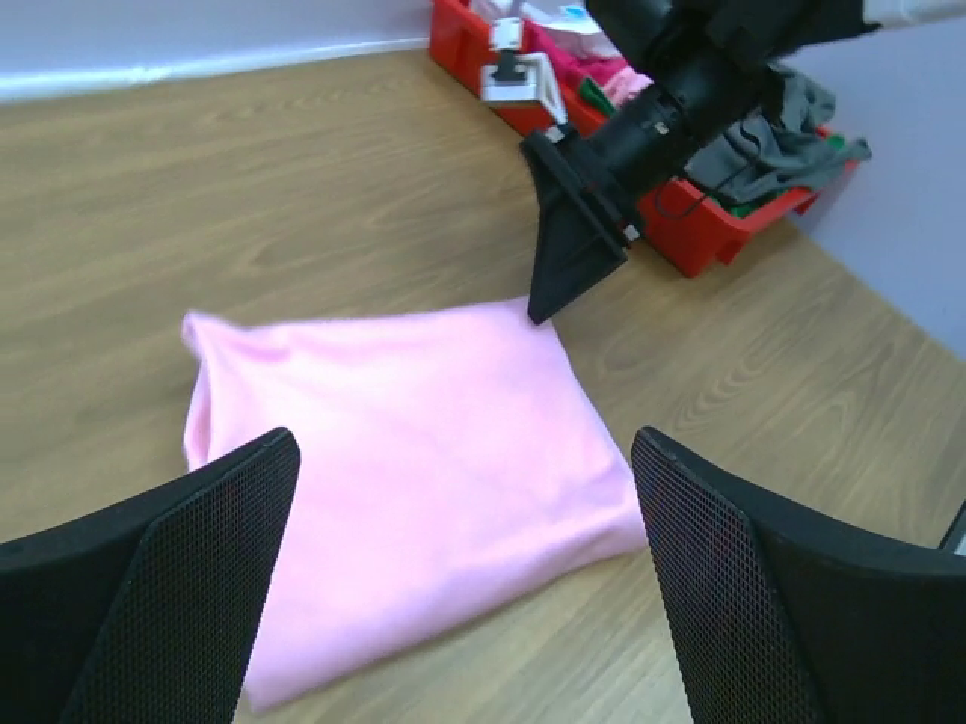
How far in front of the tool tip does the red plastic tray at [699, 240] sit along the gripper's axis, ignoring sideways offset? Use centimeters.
34.3 cm.
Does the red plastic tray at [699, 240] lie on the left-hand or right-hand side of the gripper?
Right.
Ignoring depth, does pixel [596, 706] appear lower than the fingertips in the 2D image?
Yes.
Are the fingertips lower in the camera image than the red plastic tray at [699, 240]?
Yes.
